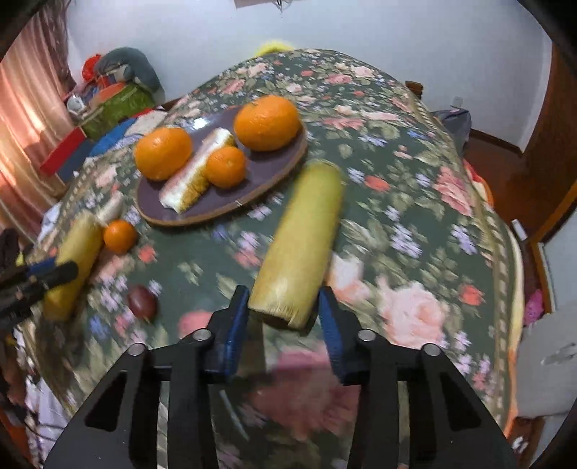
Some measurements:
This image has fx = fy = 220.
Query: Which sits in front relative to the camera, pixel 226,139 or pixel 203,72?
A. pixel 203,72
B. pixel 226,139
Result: B
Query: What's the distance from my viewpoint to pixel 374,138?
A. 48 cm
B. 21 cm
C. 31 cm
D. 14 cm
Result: B
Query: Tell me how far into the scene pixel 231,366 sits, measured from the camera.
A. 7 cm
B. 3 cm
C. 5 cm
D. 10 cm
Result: A
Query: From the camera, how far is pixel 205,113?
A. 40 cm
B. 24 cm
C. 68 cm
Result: A
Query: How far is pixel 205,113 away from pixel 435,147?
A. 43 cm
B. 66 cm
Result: A
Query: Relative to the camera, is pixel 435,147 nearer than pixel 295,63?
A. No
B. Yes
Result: B
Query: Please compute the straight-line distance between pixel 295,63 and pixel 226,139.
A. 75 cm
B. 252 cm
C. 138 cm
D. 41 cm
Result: D
